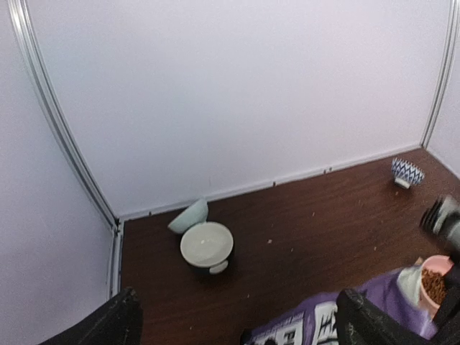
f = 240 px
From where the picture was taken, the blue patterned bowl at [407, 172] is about 0.559 meters away.
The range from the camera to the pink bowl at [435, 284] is 0.354 meters.
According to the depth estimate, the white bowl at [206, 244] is 0.480 meters from the camera.
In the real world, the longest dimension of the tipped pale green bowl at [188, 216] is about 0.097 meters.
